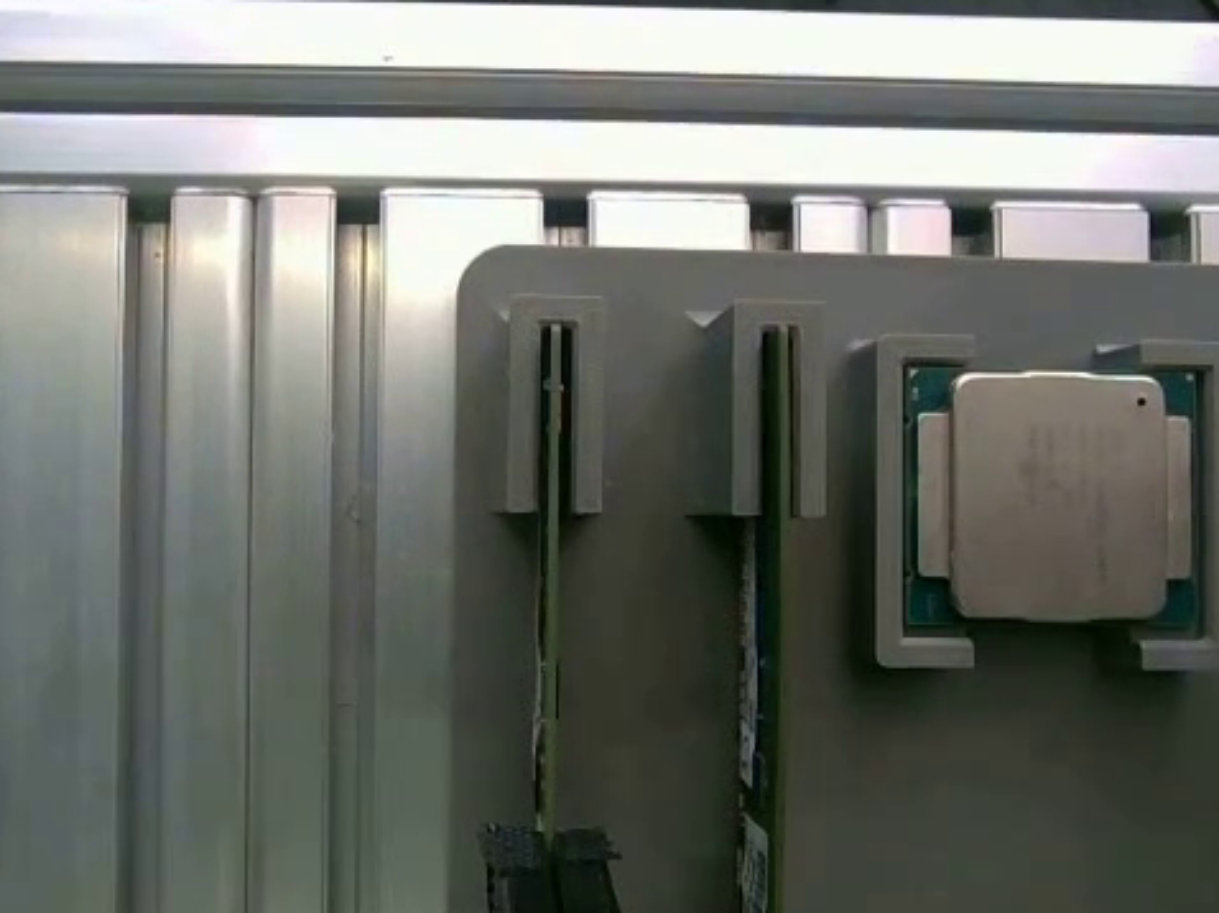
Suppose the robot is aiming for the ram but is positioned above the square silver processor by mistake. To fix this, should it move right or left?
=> left
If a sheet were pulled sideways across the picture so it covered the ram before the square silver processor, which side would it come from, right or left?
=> left
